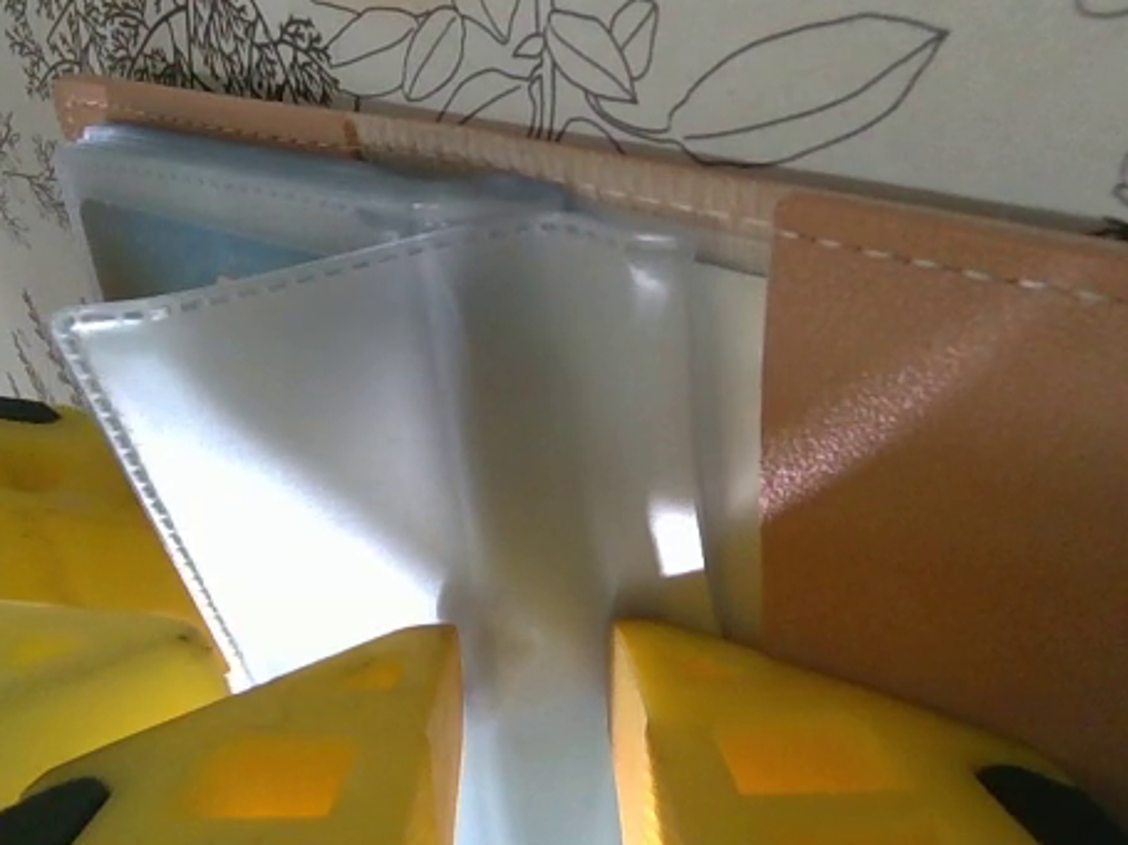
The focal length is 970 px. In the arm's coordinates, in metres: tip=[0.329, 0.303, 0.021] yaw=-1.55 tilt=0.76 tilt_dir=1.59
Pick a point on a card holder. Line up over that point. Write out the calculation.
Card holder: pixel (435, 424)
Going straight down, the gripper lands at: (550, 658)
Error right in the picture ≈ -0.013 m
Error up in the picture ≈ 0.023 m
Picture right, in the arm's axes = (cos(yaw), sin(yaw)) = (cos(-1.55), sin(-1.55)) = (0.021, -1.000)
Picture up, in the arm's axes = (-sin(yaw), cos(yaw)) = (1.000, 0.021)
Move = error right × picture right + error up × picture up = -0.013 × (0.021, -1.000) + 0.023 × (1.000, 0.021) = (0.023, 0.013) m
Target = tip + move = (0.329, 0.303) + (0.023, 0.013) = (0.352, 0.316) m
Distance to move = √(0.023² + 0.013²) = 0.026 m
Lined up to begin with (within 0.02 m)? 0.026 ≥ 0.02, so no
